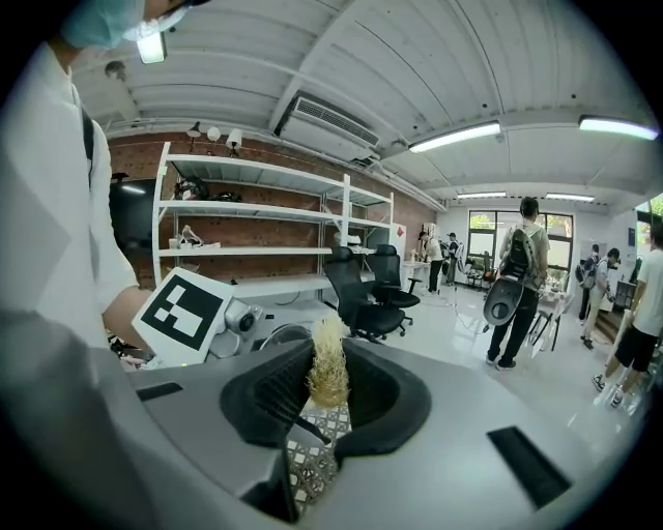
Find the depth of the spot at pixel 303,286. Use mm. The spot at pixel 303,286 sits about 1803 millimeters away.
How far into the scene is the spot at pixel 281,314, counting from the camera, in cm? Depth: 192.2 centimeters.
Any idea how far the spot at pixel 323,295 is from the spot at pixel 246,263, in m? About 1.291 meters.
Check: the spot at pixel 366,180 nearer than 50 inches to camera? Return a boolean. False
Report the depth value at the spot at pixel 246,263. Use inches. The camera is 75.7 inches from the spot at pixel 246,263.
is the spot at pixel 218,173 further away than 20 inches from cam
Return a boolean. True
